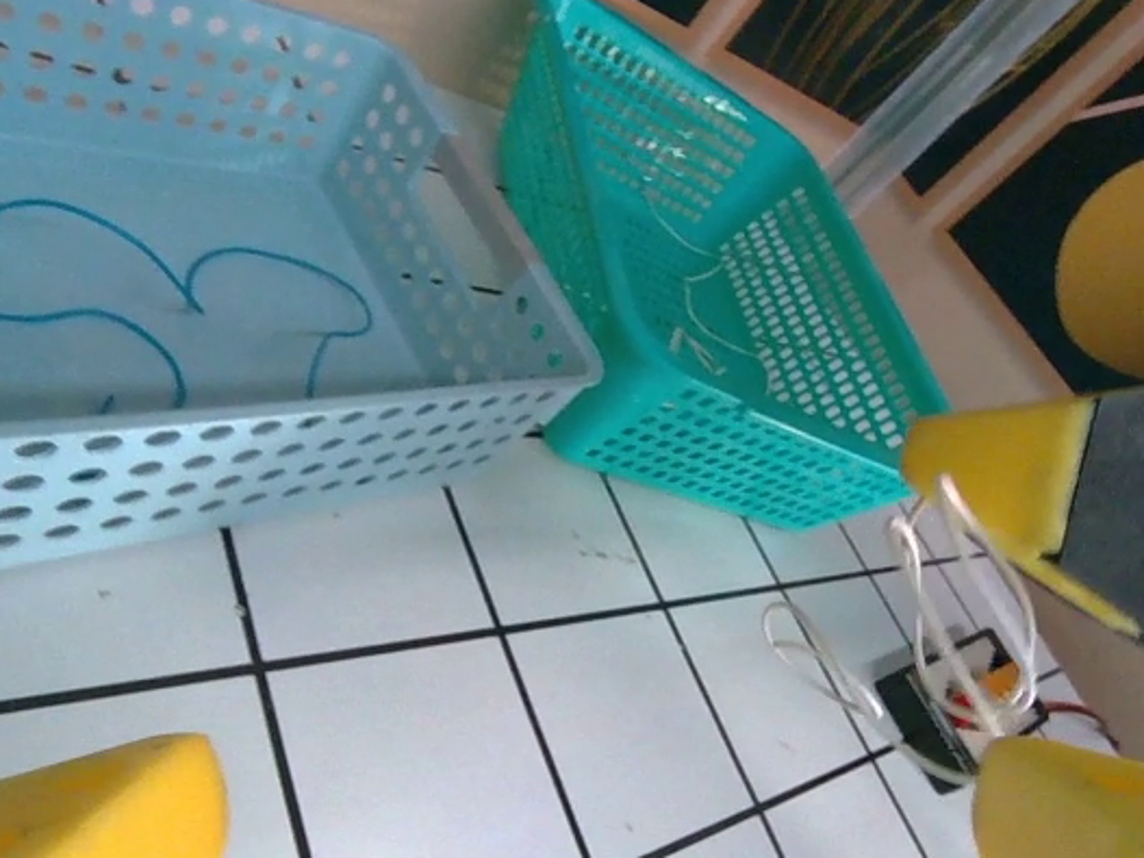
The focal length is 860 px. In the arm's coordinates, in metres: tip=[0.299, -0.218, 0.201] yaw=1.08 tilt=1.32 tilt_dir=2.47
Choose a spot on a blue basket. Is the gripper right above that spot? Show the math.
Blue basket: at (185, 309)
Spot straight below the gripper: below the picture
Offset right in the picture ≈ -0.074 m
Offset up in the picture ≈ 0.246 m
Picture right, in the arm's axes = (cos(yaw), sin(yaw)) = (cos(1.08), sin(1.08)) = (0.471, 0.882)
Picture up, in the arm's axes = (-sin(yaw), cos(yaw)) = (-0.882, 0.471)
Move = offset right · picture right + offset up · picture up = -0.074 · (0.471, 0.882) + 0.246 · (-0.882, 0.471) = (-0.252, 0.051) m
Goal = tip + move = (0.299, -0.218) + (-0.252, 0.051) = (0.047, -0.167) m
Distance to move = √((-0.252)² + 0.051²) = 0.257 m
Lined up (within 0.02 m)? 0.257 ≥ 0.02, so no
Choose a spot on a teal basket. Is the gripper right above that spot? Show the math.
Teal basket: at (808, 424)
Spot straight below the gripper: below the picture
Offset right in the picture ≈ 0.170 m
Offset up in the picture ≈ 0.243 m
Picture right, in the arm's axes = (cos(yaw), sin(yaw)) = (cos(1.08), sin(1.08)) = (0.471, 0.882)
Picture up, in the arm's axes = (-sin(yaw), cos(yaw)) = (-0.882, 0.471)
Move = offset right · picture right + offset up · picture up = 0.170 · (0.471, 0.882) + 0.243 · (-0.882, 0.471) = (-0.134, 0.264) m
Goal = tip + move = (0.299, -0.218) + (-0.134, 0.264) = (0.165, 0.046) m
Distance to move = √((-0.134)² + 0.264²) = 0.296 m
Lined up (within 0.02 m)? 0.296 ≥ 0.02, so no
